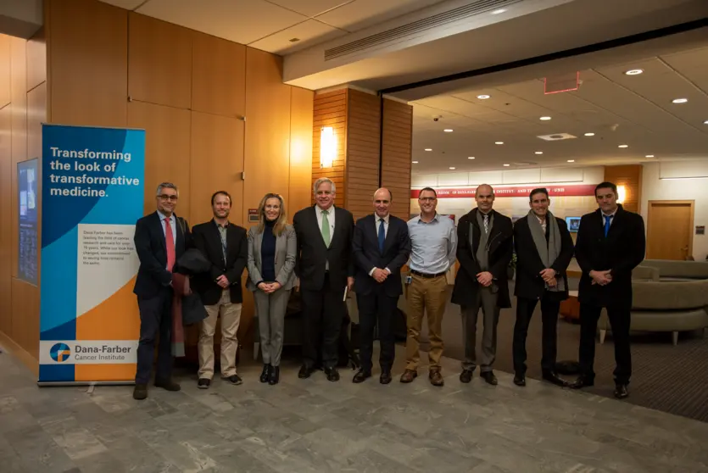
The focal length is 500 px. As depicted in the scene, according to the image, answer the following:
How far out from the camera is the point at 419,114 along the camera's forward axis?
888cm

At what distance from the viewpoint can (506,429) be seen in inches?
143

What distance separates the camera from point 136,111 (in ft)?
16.4

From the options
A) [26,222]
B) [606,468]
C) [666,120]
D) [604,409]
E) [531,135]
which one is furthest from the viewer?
[531,135]

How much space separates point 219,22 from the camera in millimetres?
5121

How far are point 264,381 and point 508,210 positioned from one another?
14102mm

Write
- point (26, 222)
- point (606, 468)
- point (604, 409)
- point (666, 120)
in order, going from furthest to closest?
point (666, 120), point (26, 222), point (604, 409), point (606, 468)

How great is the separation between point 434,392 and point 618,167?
13394 mm

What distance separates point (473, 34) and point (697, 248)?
12938 millimetres

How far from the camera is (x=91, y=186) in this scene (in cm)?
427

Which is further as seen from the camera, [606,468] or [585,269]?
[585,269]

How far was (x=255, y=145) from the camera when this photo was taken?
5.95 meters

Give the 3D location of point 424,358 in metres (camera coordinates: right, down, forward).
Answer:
(0.77, 1.35, 5.50)

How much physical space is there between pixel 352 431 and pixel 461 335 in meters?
3.64

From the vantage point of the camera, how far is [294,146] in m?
6.33

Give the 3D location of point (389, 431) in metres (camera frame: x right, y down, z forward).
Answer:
(0.25, 1.38, 3.54)

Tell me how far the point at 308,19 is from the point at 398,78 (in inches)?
55.8

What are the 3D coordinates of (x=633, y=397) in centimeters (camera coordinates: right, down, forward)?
(248, 143, 444)

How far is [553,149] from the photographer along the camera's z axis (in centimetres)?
1255

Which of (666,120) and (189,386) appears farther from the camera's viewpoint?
(666,120)

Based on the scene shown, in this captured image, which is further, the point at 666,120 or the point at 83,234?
the point at 666,120

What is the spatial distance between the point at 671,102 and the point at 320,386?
23.0 ft

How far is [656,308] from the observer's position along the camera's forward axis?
6453 mm
